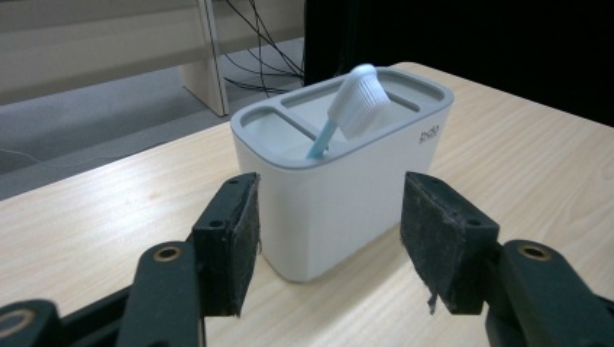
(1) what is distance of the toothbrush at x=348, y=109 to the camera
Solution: 13.7 centimetres.
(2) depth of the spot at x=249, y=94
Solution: Its depth is about 185.4 centimetres.
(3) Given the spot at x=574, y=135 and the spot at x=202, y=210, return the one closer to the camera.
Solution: The spot at x=202, y=210 is closest.
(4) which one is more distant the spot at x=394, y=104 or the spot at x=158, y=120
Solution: My answer is the spot at x=158, y=120.
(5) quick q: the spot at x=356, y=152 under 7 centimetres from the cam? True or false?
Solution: false
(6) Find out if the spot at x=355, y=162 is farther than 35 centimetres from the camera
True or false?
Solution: false
